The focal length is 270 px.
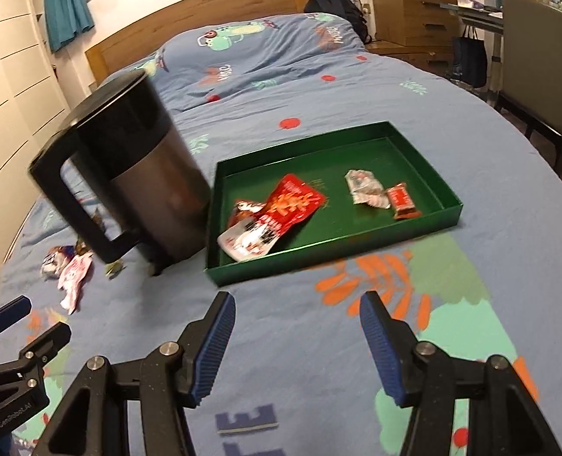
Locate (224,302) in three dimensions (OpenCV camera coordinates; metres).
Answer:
(-0.024, 0.032, 0.109)

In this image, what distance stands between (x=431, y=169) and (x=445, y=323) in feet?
0.66

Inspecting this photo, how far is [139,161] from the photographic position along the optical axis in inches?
9.67

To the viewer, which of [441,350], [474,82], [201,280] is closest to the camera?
[441,350]

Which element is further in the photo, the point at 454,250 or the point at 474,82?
the point at 474,82

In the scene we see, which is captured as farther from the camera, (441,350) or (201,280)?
(201,280)

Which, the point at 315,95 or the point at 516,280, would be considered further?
the point at 315,95

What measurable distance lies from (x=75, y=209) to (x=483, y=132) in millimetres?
623

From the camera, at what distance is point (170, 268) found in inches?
13.10

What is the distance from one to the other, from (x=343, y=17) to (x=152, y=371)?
1832 millimetres

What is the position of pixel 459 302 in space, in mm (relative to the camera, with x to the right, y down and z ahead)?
(172, 73, 209)

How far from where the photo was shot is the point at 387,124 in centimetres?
40.2

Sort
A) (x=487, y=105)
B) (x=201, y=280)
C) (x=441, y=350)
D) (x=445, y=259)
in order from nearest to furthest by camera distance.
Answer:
(x=441, y=350) → (x=445, y=259) → (x=201, y=280) → (x=487, y=105)

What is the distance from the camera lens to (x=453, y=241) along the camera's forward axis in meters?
0.25

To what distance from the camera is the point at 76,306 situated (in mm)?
325

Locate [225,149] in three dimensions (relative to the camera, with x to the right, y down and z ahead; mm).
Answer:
(-109, -154, 498)

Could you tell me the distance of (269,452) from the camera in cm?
17.1

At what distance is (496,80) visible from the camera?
44.19 inches

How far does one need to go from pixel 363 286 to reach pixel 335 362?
0.08 meters

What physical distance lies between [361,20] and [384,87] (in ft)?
4.12

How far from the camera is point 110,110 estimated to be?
0.645ft

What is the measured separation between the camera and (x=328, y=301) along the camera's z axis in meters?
0.25

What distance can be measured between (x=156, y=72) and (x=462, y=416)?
57.73 inches
